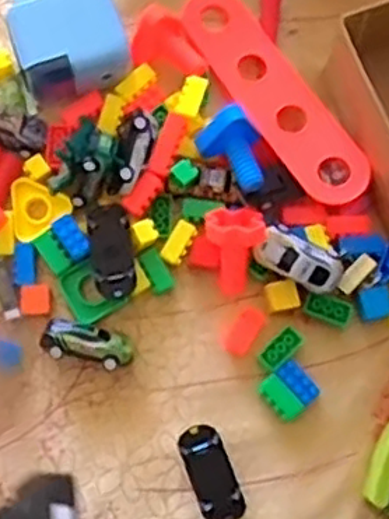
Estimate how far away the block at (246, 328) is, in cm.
57.6
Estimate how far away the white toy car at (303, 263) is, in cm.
56.7
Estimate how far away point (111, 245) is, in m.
0.56
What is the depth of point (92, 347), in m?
0.56
